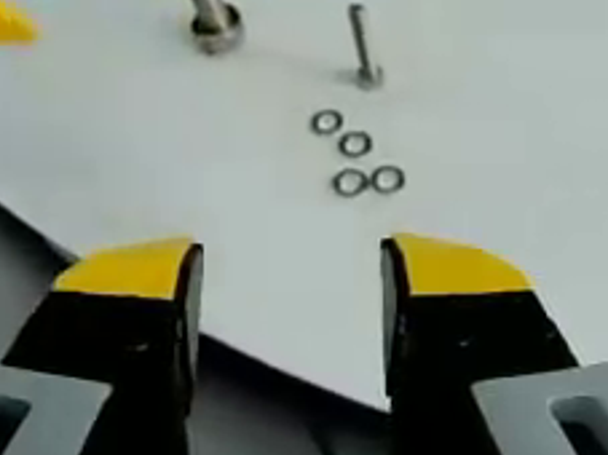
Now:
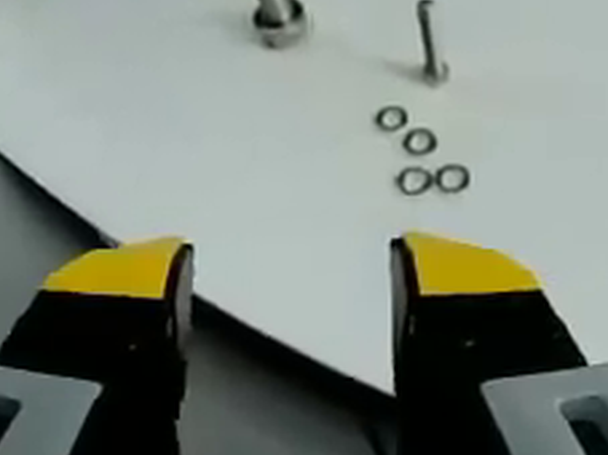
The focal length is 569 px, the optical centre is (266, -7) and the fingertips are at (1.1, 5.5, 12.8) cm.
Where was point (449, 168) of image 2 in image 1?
[384, 169]
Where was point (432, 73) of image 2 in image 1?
[367, 77]
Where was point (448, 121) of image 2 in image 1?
[383, 123]
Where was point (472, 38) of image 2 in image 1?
[408, 41]
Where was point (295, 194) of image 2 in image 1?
[235, 198]
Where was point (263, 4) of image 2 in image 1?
[200, 11]
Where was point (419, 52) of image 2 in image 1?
[353, 56]
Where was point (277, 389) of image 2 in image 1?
[230, 395]
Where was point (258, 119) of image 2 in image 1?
[196, 124]
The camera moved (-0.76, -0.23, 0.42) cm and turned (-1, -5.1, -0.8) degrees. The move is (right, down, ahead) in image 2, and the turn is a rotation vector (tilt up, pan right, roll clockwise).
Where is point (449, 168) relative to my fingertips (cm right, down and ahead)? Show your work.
Same point in image 1: (384, 169)
Lens distortion: too large to triangulate
Depth ≈ 27.5 cm
Right of the camera ≈ 9.5 cm
Down from the camera ≈ 9.1 cm
Offset = (right, down, depth) − fingertips = (9.5, 9.1, 27.5) − (1.1, 5.5, 12.8) = (8.4, 3.6, 14.7) cm
Would closing now pinch that exact spot? no
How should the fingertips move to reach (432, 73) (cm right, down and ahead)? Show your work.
Same point in image 1: (367, 77)
Lens distortion: too large to triangulate
Depth ≈ 31.9 cm
Right of the camera ≈ 9.7 cm
Down from the camera ≈ 4.7 cm
Offset = (right, down, depth) − fingertips = (9.7, 4.7, 31.9) − (1.1, 5.5, 12.8) = (8.6, -0.8, 19.1) cm
Would closing now pinch that exact spot? no
